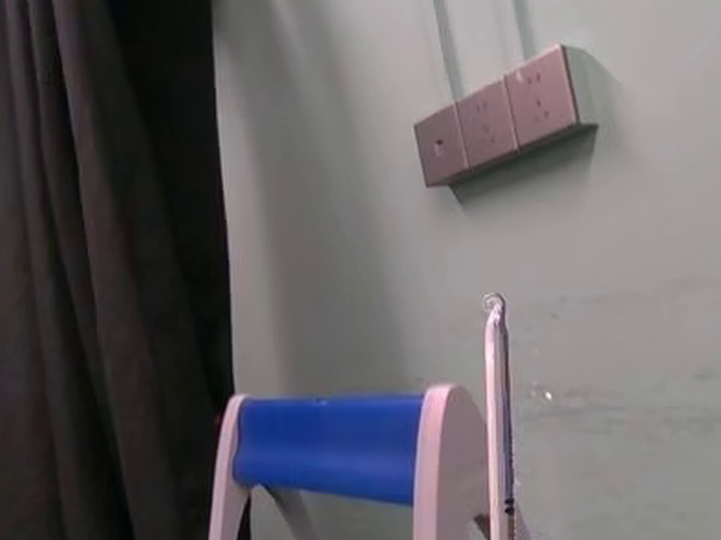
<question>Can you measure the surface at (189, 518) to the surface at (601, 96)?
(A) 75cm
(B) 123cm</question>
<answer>A</answer>
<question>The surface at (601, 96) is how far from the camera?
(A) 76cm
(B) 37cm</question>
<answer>A</answer>
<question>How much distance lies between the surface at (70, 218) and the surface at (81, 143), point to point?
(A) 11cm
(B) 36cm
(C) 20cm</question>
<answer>A</answer>
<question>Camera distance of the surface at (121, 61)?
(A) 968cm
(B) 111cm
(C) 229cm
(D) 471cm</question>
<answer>B</answer>
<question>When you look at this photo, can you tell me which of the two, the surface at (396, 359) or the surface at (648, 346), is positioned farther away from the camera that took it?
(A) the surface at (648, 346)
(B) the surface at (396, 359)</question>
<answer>B</answer>
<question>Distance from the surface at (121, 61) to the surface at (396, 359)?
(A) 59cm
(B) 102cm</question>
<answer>A</answer>
